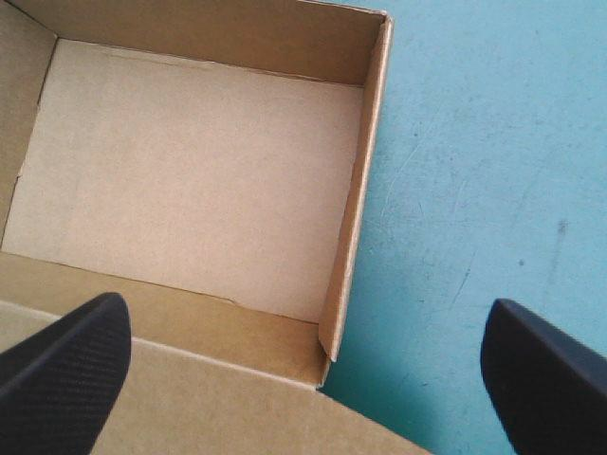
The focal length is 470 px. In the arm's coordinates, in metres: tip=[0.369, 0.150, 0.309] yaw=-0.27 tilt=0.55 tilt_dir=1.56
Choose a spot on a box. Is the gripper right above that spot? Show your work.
Box: pixel (188, 139)
Spot straight below the gripper: (348, 301)
Error right in the picture ≈ -0.125 m
Error up in the picture ≈ 0.121 m
Picture right, in the arm's axes = (cos(yaw), sin(yaw)) = (cos(-0.27), sin(-0.27)) = (0.964, -0.267)
Picture up, in the arm's axes = (-sin(yaw), cos(yaw)) = (0.267, 0.964)
Move = error right × picture right + error up × picture up = -0.125 × (0.964, -0.267) + 0.121 × (0.267, 0.964) = (-0.088, 0.150) m
New position = tip + move = (0.369, 0.150) + (-0.088, 0.150) = (0.281, 0.300) m
Distance to move = √((-0.088)² + 0.150²) = 0.174 m
Lined up (within 0.02 m)? 0.174 ≥ 0.02, so no
